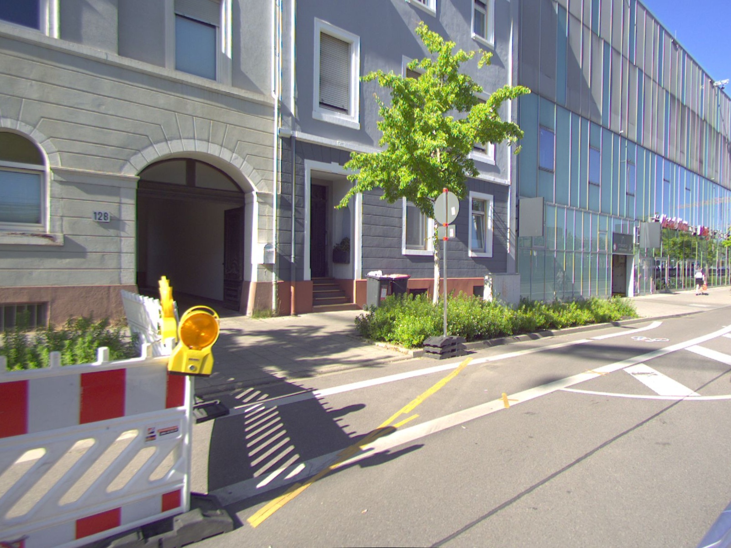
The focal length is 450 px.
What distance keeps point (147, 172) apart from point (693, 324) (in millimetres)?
15752

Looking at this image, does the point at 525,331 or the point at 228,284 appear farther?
the point at 228,284

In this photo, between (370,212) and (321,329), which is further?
(370,212)

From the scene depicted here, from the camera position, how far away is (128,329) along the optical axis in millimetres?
8946

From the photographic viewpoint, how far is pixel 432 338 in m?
8.14

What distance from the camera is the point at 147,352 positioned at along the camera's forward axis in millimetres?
7342

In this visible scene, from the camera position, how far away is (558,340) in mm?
10089

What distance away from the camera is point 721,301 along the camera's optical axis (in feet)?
80.1

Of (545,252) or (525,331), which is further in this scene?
(545,252)

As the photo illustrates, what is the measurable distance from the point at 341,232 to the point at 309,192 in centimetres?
151

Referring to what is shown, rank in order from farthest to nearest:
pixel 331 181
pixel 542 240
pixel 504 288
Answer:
pixel 542 240, pixel 331 181, pixel 504 288

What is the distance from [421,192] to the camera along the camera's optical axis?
9537mm

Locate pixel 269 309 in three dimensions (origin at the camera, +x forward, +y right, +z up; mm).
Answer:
(11418, -2373, -846)

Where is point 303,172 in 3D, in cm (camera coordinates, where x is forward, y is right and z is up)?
(1197, -162, 256)

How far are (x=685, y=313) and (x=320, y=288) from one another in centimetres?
1511

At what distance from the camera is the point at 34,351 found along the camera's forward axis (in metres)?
5.36

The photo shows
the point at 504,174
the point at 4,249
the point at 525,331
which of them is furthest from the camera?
the point at 504,174

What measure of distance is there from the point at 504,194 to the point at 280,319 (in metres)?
11.0

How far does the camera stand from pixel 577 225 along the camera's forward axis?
72.2 feet

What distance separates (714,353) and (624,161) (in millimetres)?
20562

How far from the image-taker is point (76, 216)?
8915mm

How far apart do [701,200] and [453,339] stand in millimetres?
37872

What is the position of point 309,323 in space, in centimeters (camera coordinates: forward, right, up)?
(1054, -127, -109)
